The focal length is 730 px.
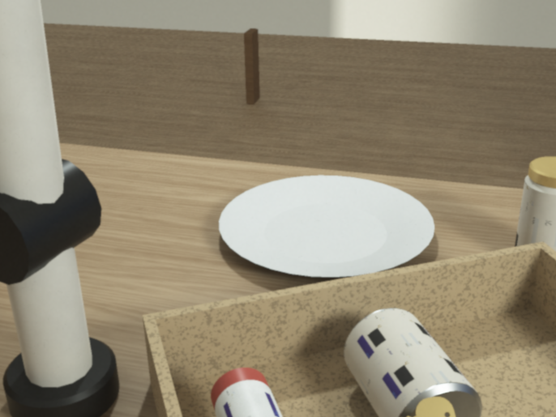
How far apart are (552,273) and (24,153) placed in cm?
49.6

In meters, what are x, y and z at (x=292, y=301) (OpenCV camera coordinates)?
(0.014, 0.084, 0.661)

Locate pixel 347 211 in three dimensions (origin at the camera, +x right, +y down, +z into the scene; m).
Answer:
(0.090, 0.004, 0.952)

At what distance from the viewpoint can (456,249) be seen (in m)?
0.87

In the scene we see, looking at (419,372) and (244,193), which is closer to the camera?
(419,372)

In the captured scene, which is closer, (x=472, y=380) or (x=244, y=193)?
(x=472, y=380)

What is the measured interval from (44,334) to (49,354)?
0.067ft

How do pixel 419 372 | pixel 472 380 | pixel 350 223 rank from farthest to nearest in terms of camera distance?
pixel 350 223
pixel 472 380
pixel 419 372

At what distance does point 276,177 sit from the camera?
3.476 feet

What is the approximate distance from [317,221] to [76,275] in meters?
0.40

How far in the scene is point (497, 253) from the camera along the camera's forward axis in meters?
0.71

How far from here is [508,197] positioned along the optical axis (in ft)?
3.25

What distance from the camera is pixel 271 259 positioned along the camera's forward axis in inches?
32.73

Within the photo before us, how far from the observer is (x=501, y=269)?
28.35 inches

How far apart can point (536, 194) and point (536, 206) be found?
14 millimetres

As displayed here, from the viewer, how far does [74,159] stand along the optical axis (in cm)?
113.3

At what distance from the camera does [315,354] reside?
0.69 meters
